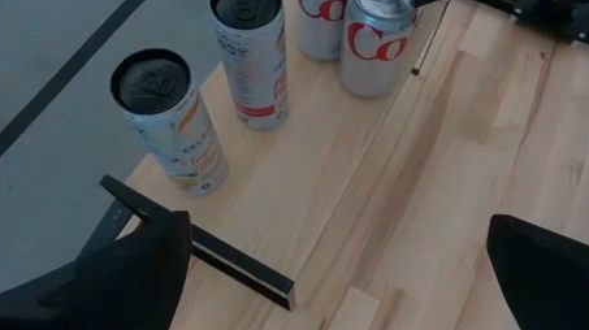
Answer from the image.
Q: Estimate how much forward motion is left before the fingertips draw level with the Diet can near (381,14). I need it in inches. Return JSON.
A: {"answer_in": 11.2}
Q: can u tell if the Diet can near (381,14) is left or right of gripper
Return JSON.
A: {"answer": "right"}
